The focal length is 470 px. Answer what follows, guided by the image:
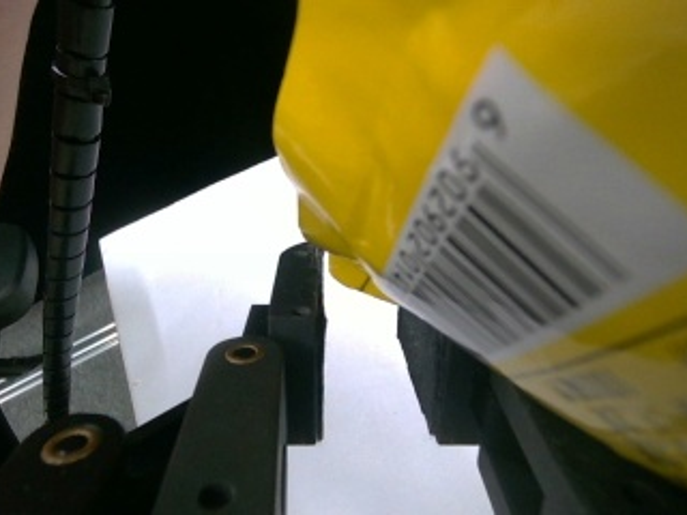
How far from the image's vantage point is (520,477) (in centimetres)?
8.7

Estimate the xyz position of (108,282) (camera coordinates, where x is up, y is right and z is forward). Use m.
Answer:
(-0.018, -0.174, 0.339)

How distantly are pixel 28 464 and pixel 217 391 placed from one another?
29mm

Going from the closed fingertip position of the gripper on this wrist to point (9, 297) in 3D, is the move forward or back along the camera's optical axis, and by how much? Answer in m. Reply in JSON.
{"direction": "forward", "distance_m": 0.112}

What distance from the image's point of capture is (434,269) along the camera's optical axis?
7.2 centimetres

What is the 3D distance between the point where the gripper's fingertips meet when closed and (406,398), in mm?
141

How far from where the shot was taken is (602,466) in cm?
6.9

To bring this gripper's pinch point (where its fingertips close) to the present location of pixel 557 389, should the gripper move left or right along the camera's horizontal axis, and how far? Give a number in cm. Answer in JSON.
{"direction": "right", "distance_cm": 2.8}

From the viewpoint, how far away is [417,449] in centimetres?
21.7

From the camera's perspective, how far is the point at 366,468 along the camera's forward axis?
21.6 cm

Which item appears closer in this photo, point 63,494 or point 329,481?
point 63,494

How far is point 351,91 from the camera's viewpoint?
0.229 feet

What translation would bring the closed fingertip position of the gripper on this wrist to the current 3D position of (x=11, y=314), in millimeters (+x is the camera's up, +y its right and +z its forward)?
(-22, -171, 114)

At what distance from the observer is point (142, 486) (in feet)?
0.25

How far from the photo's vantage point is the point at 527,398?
0.267 feet

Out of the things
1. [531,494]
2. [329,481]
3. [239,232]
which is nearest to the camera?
[531,494]

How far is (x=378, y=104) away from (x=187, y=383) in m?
0.24

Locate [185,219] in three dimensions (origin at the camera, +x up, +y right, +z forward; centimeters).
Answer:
(3.0, -12.7, 37.0)

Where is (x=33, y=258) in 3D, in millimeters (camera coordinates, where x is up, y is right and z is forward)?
(-1, -175, 256)

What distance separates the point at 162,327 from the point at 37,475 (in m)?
0.24

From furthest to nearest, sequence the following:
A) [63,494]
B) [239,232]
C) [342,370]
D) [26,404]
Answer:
[26,404] → [239,232] → [342,370] → [63,494]

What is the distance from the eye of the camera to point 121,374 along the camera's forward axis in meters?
1.11

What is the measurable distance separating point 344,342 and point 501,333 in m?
0.20

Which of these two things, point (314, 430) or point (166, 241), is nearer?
point (314, 430)

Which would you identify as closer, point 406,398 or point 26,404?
point 406,398

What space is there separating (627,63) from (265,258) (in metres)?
0.30

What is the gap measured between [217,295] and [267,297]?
0.118 feet
